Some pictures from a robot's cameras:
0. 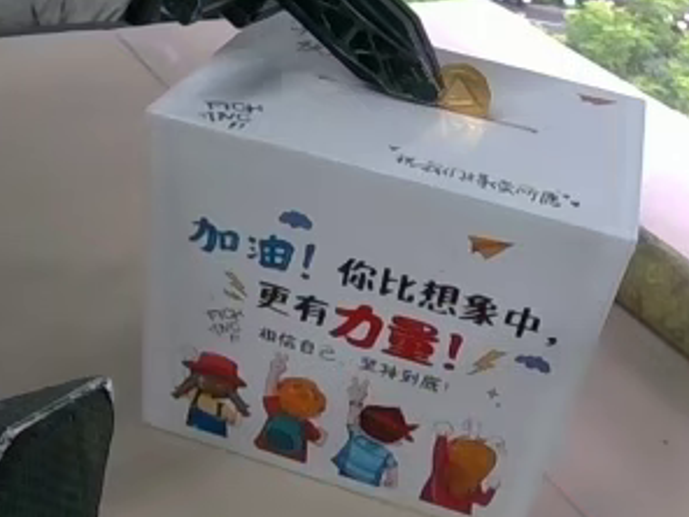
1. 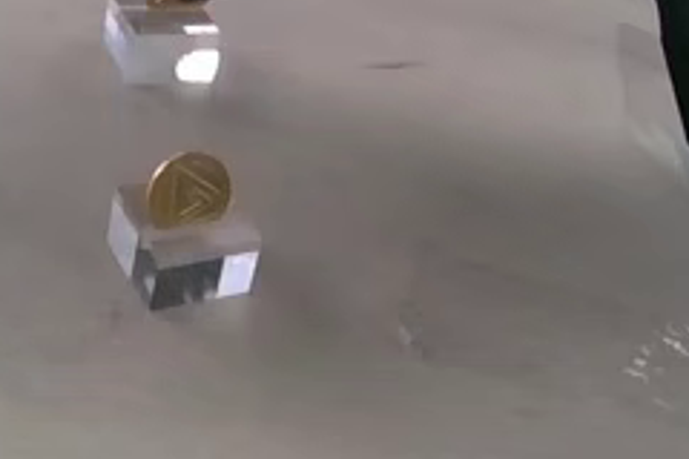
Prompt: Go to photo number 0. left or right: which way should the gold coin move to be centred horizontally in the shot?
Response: left

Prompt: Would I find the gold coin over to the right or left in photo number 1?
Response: left

